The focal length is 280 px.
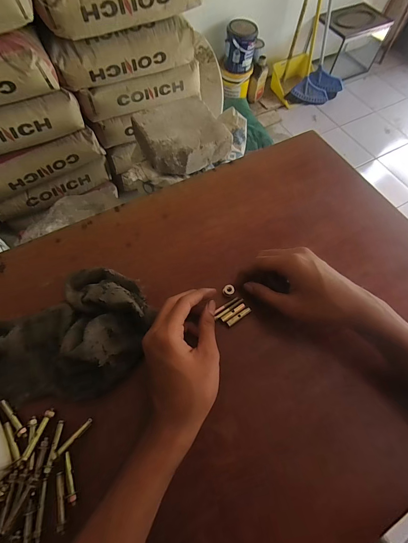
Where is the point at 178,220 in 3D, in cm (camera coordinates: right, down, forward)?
(-3.8, -7.7, 42.4)

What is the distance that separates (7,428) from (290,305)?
1.062 feet

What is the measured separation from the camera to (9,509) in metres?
0.26

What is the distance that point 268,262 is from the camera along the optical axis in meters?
0.33

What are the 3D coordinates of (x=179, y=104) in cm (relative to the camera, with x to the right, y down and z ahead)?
(-6.7, -45.3, 76.1)

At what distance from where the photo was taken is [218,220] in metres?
0.43

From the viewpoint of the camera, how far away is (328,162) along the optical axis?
496 millimetres

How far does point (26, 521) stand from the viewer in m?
0.26

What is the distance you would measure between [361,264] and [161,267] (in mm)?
289

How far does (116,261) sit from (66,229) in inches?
3.73

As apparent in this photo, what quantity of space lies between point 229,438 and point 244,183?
367mm

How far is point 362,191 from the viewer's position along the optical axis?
0.46 metres

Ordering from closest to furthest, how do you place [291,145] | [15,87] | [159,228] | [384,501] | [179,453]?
[179,453]
[384,501]
[159,228]
[291,145]
[15,87]

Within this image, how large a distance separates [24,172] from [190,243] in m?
0.76

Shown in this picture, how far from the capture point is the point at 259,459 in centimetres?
29.3

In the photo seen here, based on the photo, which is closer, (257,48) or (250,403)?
(250,403)

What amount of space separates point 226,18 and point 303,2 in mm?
401

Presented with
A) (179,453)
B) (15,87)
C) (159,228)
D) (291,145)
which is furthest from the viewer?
(15,87)

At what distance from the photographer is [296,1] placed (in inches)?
57.66

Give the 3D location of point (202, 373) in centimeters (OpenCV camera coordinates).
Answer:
(-0.1, 10.0, 27.4)

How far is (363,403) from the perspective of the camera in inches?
12.57

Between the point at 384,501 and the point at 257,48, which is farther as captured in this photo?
the point at 257,48

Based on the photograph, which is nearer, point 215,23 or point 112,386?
point 112,386
